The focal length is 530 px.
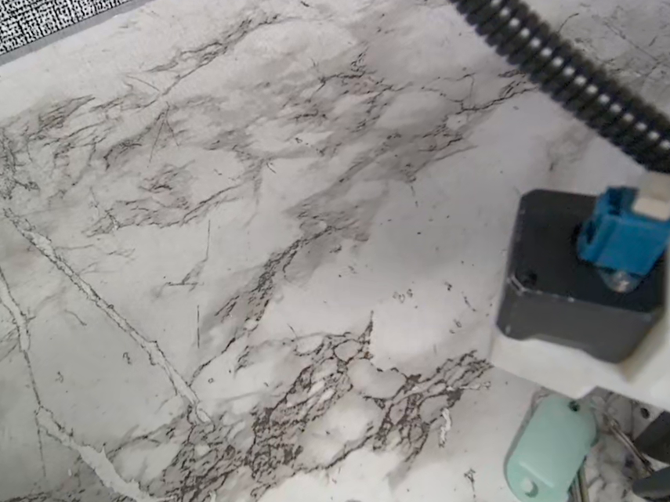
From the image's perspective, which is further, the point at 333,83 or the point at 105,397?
the point at 333,83

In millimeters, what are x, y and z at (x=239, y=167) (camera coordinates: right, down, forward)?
(-58, -47, 306)

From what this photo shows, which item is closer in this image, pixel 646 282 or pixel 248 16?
pixel 646 282

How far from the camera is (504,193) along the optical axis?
313 mm

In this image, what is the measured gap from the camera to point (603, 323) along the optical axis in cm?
14.5

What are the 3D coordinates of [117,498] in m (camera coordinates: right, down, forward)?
(-0.096, 0.103, 0.220)

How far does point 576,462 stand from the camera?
9.91 inches

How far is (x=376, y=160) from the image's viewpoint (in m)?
0.316

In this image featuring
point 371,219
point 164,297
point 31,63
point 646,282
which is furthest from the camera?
point 31,63

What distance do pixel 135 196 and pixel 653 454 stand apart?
0.861 ft

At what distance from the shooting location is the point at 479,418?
25.5 cm

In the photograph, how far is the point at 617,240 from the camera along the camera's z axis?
0.139m

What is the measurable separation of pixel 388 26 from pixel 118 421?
290mm

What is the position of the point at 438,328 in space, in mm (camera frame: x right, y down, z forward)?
(46, 35, 273)

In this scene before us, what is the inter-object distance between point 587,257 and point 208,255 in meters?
0.183

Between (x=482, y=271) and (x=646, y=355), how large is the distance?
0.147m

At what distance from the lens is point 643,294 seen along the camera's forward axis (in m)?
0.144

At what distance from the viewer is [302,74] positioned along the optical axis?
0.343 m

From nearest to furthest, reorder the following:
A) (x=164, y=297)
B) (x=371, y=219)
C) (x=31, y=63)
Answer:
(x=164, y=297) < (x=371, y=219) < (x=31, y=63)

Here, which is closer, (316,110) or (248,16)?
(316,110)

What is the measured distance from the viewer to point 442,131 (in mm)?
330

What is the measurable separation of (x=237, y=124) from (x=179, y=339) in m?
0.134

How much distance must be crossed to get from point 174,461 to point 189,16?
0.284 metres
